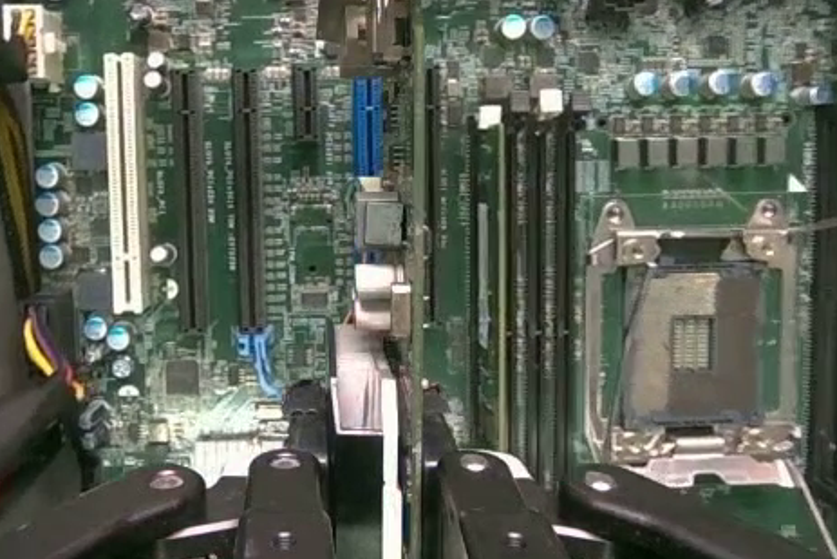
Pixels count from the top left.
Question: Pick the farther one: the empty processor socket @ (687, 337) or the gpu @ (366, 429).
Answer: the empty processor socket

Question: how wide would u say the empty processor socket @ (687, 337) is
Answer in centimeters.
Answer: approx. 4.7 cm

Question: What is the direct line distance between the empty processor socket @ (687, 337) and the motherboard @ (291, 228), in centimeters?
Answer: approx. 14.6 cm

Question: How far back from the lens is the motherboard @ (291, 228), in centimeters?
Answer: approx. 24.8 cm

